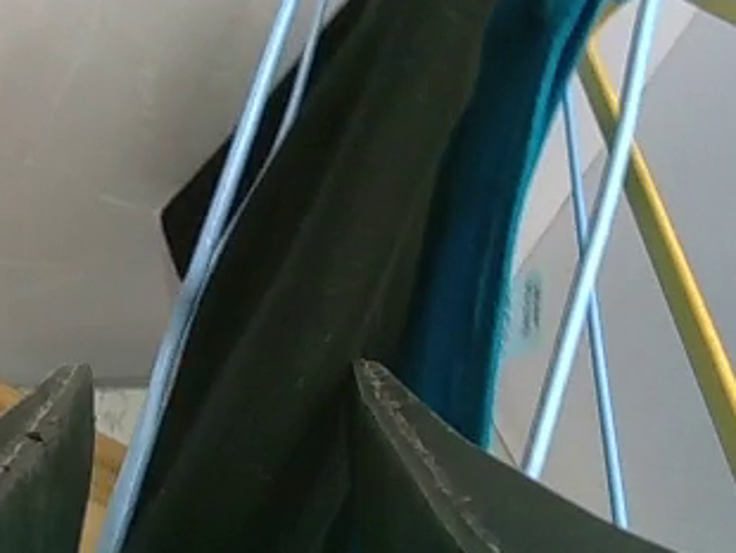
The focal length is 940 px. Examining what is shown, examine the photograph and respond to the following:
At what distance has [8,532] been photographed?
0.283 feet

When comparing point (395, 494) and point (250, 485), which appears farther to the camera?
point (250, 485)

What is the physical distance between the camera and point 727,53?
0.654 metres

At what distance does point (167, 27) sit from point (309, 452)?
41.9 cm

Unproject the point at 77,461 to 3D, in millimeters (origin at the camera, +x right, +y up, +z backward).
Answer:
(-40, -25, -124)

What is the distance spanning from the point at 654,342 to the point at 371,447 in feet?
2.015

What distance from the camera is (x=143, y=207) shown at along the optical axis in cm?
61.0

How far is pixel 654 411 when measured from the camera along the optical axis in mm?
702

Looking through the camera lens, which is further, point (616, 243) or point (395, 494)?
point (616, 243)

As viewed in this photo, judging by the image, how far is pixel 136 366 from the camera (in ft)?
2.344

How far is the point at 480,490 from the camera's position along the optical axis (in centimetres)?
9.5

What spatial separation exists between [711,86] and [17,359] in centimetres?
52.3

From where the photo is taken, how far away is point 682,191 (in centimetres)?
68.3

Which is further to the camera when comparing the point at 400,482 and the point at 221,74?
the point at 221,74

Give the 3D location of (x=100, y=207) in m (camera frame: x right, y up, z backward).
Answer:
(-0.176, 0.045, -0.597)

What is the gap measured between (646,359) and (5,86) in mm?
480

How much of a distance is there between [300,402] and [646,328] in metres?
0.589

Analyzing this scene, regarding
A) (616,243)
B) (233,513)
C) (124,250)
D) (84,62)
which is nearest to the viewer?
(233,513)

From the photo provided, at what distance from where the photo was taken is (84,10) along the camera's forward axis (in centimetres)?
49.6

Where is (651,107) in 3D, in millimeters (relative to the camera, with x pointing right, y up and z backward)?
(202, 122, -707)

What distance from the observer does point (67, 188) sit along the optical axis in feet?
1.889

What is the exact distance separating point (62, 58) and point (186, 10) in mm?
75

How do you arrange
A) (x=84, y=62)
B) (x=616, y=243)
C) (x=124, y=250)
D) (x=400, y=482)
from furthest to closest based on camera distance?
(x=616, y=243), (x=124, y=250), (x=84, y=62), (x=400, y=482)
